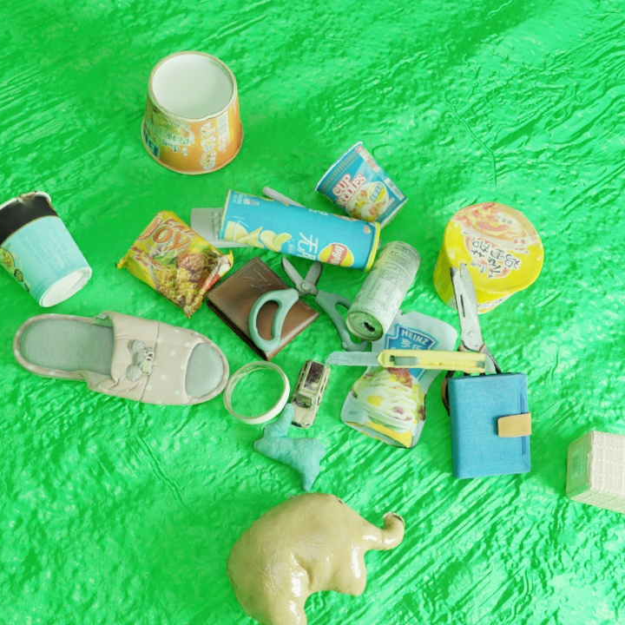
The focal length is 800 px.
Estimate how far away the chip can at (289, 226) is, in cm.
108.2
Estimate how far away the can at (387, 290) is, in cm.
107.9
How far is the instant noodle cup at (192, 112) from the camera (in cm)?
113.2
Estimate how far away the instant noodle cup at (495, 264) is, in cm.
110.4
